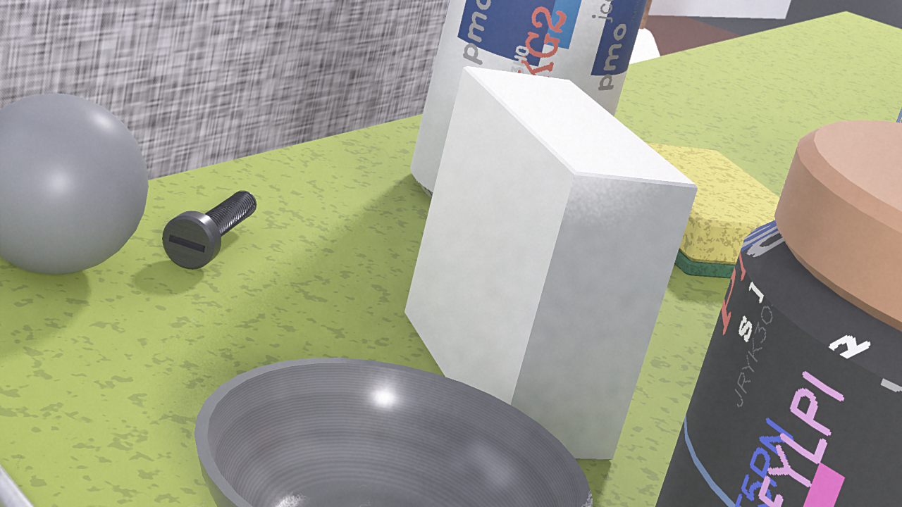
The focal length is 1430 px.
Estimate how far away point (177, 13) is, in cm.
94.8
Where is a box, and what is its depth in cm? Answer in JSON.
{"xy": [547, 254], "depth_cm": 39.0}
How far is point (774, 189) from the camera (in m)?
0.731
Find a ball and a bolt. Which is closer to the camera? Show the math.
Ball: at (67, 184), depth ≈ 42.3 cm
Bolt: at (204, 231), depth ≈ 47.4 cm
Compare the depths: 42.3 < 47.4
Answer: ball
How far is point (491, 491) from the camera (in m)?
0.373
